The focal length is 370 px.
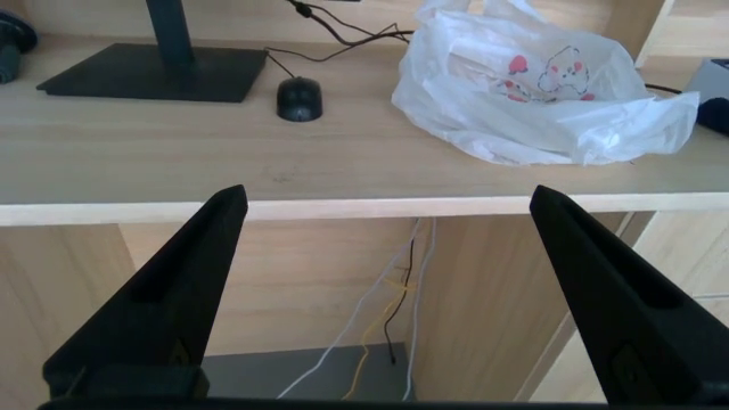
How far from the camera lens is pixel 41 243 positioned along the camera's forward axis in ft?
2.048

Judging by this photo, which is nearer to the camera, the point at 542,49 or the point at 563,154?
the point at 563,154

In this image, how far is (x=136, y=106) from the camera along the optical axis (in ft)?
1.374

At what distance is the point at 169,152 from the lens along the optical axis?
13.39 inches

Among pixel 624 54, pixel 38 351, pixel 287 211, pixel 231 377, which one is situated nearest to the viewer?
pixel 287 211

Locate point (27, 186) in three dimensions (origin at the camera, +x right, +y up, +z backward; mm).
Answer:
(-253, 23, -283)

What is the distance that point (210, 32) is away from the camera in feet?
2.157

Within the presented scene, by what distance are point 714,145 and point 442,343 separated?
0.634m

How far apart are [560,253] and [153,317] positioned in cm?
11.0

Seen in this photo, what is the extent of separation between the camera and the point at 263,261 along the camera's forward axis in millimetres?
956

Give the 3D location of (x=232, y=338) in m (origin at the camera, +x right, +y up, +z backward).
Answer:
(-0.388, -0.375, -1.135)

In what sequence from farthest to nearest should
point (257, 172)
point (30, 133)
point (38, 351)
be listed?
point (38, 351)
point (30, 133)
point (257, 172)

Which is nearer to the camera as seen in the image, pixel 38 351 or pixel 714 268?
pixel 714 268

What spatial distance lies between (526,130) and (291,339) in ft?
3.372

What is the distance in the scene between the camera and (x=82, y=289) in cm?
72.9

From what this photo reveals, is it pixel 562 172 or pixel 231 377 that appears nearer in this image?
pixel 562 172

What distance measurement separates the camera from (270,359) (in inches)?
45.14

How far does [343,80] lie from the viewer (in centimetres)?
52.7

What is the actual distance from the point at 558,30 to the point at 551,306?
361 millimetres

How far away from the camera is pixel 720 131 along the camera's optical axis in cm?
44.5

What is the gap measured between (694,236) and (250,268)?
34.19 inches

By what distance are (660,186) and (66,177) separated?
0.507m

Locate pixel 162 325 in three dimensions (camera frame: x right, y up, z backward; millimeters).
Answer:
(-40, -22, -75)
